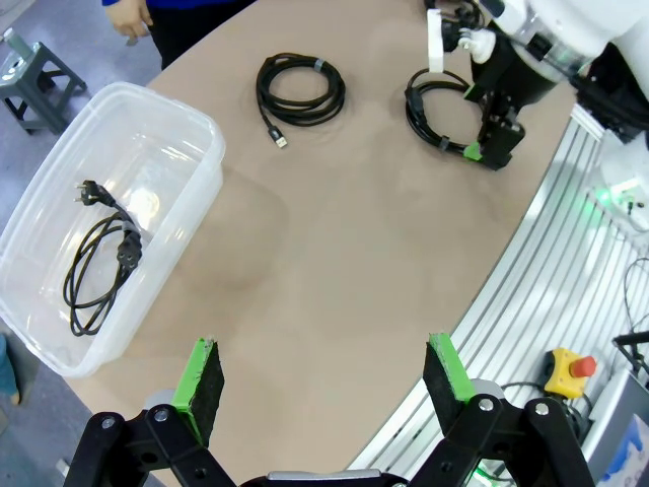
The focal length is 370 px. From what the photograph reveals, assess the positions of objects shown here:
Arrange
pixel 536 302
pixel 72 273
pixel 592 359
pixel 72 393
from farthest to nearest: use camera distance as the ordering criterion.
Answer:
pixel 72 393 → pixel 536 302 → pixel 592 359 → pixel 72 273

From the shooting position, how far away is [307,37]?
21.94 inches

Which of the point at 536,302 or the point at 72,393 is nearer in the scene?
the point at 536,302

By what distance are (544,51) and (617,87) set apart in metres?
1.766

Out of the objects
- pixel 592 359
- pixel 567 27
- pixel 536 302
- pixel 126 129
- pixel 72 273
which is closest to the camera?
pixel 567 27

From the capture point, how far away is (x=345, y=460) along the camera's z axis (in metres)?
0.404

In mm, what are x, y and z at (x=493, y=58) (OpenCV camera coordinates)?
(180, -201, 321)

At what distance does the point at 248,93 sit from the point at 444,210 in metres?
0.339

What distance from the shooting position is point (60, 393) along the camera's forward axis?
3.882ft

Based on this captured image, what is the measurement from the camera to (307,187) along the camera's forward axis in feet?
1.603

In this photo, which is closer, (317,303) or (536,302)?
(317,303)

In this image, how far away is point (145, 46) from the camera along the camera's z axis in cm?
162.4

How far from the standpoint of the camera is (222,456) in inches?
15.72

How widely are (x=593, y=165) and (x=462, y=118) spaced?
1.506ft

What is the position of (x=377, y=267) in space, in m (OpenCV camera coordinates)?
(0.071, 0.023, 0.466)

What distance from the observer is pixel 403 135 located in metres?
0.515

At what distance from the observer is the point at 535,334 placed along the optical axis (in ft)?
1.968

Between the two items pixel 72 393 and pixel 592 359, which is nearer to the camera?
pixel 592 359

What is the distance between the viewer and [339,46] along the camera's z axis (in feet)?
1.819

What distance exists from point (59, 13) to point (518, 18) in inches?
114.37

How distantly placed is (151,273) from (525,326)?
0.622 meters

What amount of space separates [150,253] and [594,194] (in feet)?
2.852

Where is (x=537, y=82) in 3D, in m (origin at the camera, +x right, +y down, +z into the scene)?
(0.226, -0.175, 0.310)
